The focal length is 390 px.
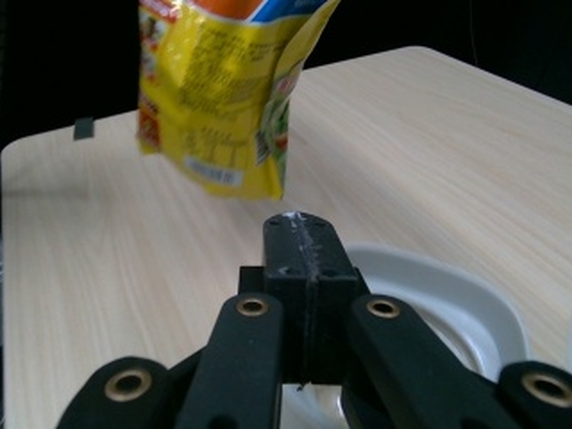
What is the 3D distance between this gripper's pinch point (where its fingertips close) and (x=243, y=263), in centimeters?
17.4

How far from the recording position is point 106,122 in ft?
1.423

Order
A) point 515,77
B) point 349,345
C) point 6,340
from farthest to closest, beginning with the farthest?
point 515,77, point 6,340, point 349,345

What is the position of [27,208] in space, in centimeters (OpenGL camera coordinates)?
(-22.7, 0.6, -32.2)

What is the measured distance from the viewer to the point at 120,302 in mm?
253

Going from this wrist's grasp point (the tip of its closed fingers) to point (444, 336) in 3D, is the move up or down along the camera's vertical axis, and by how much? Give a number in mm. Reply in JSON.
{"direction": "down", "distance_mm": 66}

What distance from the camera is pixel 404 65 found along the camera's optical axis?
0.559m

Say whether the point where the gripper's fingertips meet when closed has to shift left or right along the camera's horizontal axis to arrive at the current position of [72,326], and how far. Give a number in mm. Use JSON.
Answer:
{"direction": "left", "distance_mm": 138}

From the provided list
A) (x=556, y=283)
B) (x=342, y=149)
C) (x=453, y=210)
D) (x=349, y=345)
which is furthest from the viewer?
(x=342, y=149)

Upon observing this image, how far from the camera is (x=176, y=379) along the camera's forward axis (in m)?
0.061

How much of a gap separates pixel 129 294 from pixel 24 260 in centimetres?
9.6

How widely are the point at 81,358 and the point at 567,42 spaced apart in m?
1.415

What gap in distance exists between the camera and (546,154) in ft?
1.306

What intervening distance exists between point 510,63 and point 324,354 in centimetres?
145.1

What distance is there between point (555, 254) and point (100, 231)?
1.136 feet

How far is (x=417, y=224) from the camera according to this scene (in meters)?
0.318

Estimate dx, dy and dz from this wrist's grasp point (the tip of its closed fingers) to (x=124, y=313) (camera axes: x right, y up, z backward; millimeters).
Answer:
(-106, -57, -135)

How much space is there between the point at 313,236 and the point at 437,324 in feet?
0.605

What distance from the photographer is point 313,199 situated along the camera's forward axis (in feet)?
1.111

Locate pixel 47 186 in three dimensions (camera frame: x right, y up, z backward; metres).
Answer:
(-0.224, 0.026, -0.345)

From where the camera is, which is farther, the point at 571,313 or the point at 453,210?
the point at 453,210

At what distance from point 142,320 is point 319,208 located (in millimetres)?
165

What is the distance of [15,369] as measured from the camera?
0.217 metres

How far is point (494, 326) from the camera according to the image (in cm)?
25.1

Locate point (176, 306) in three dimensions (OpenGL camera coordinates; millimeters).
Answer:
(-74, -61, -253)

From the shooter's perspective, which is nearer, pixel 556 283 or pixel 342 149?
pixel 556 283

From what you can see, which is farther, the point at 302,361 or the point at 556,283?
the point at 556,283
